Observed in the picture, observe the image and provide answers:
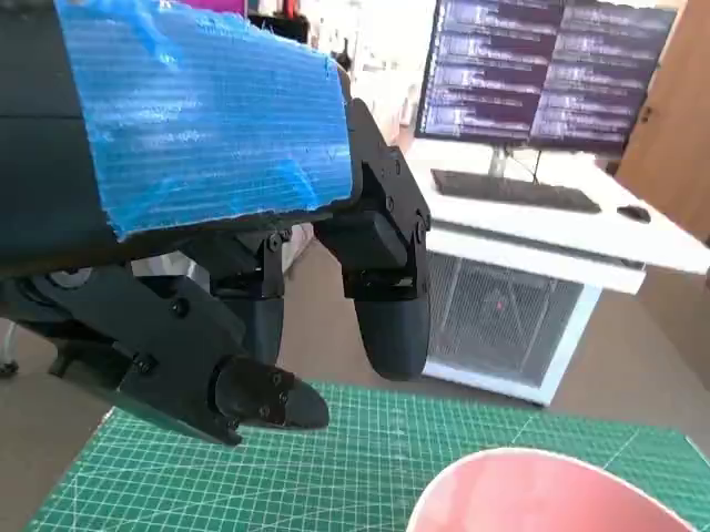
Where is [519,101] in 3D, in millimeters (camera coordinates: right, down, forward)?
(408, -411, 1062)

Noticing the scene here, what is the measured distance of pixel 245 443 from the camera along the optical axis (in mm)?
375

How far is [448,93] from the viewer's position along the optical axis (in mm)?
1040

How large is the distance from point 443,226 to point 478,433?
2.077 ft

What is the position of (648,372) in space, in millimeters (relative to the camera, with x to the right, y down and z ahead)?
(1249, 442, 1824)

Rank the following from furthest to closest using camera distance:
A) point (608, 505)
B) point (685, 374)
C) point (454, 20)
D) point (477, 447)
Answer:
point (685, 374), point (454, 20), point (477, 447), point (608, 505)

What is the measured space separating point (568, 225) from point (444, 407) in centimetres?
72.5

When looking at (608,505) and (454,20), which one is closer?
(608,505)

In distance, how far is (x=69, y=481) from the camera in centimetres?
32.0

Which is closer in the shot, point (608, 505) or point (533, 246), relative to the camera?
point (608, 505)

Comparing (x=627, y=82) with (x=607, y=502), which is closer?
(x=607, y=502)

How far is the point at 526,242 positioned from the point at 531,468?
78.8 cm

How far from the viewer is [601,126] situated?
111.5 centimetres

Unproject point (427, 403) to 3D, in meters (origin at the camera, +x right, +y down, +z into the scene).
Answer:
(0.078, 0.142, 0.456)

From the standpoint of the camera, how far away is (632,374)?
5.930ft

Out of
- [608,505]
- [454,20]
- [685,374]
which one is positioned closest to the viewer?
[608,505]

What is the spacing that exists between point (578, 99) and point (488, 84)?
0.24 meters

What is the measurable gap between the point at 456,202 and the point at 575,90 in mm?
412

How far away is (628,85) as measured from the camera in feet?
3.52

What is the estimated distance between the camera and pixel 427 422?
43.2 centimetres

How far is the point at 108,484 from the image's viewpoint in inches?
12.66

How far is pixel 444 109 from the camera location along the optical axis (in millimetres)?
1054

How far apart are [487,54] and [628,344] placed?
163.1cm
